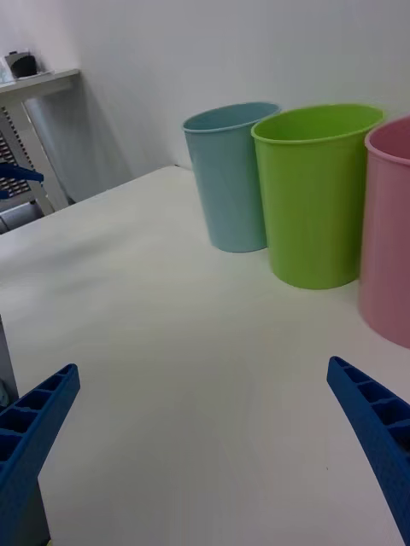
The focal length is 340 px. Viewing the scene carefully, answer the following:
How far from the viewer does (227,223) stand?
0.581m

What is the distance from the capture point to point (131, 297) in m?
0.568

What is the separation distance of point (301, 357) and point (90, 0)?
1.263 metres

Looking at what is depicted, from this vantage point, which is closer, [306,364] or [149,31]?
[306,364]

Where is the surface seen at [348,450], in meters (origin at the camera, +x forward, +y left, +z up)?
(0.312, -0.138, -0.164)

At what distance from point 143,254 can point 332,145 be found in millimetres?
414

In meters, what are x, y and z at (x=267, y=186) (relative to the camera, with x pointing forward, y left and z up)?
(0.445, -0.088, 0.118)

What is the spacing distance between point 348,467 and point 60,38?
5.842 ft

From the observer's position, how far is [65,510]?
317 mm

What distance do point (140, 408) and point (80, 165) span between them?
2.019 metres

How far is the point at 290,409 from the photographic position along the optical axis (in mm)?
356

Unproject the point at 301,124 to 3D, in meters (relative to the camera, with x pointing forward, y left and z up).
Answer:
(0.498, -0.150, 0.225)

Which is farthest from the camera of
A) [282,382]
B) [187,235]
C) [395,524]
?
[187,235]

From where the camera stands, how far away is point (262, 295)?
0.507 m

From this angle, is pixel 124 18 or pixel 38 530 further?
pixel 124 18

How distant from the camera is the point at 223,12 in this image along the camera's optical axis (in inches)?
25.59

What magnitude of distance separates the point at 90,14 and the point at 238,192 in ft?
3.326

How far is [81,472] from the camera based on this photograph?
1.129 feet

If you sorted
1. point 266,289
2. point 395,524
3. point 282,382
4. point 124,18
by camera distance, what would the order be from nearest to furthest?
point 395,524 → point 282,382 → point 266,289 → point 124,18

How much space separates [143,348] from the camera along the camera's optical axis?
18.40 inches

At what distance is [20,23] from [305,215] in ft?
6.836

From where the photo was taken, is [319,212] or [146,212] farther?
[146,212]

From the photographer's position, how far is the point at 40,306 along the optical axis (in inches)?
23.51
